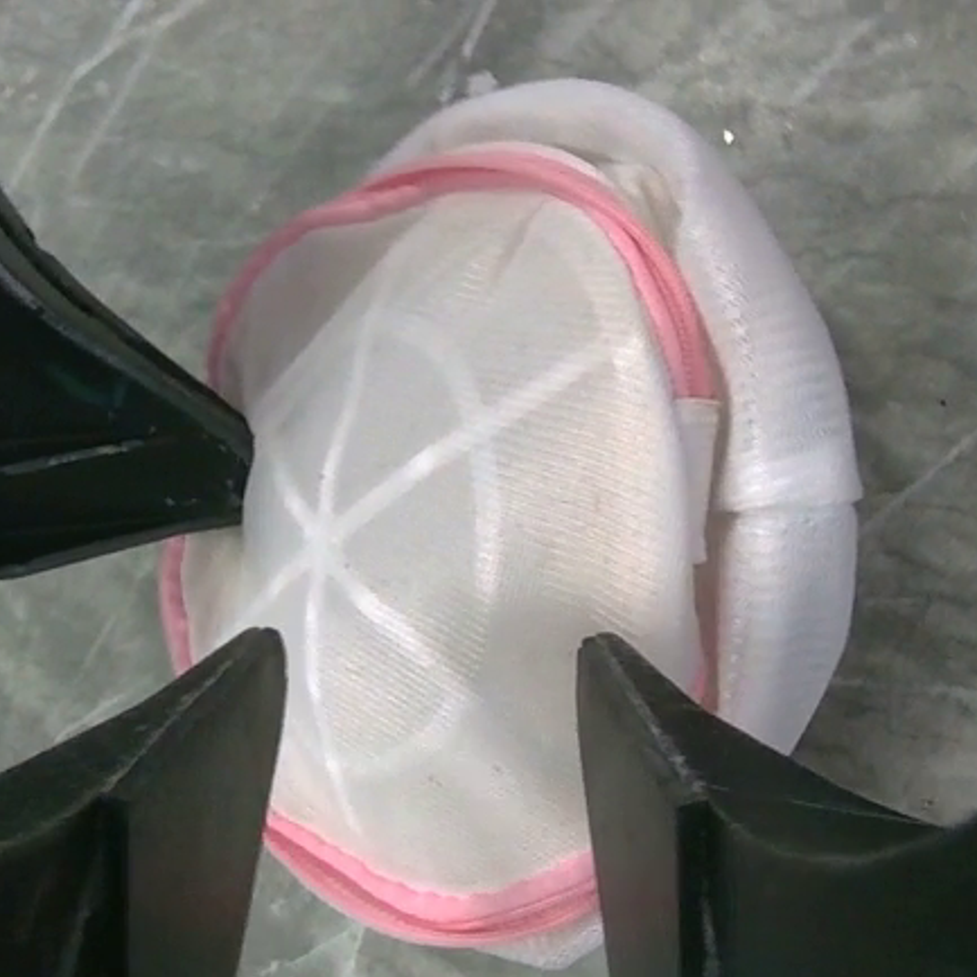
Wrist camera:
In the pointing direction, the distance still to close between the jaws and the bag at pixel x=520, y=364 is 44 mm.
Aligning the TCP with the bag requires a shift to the right.
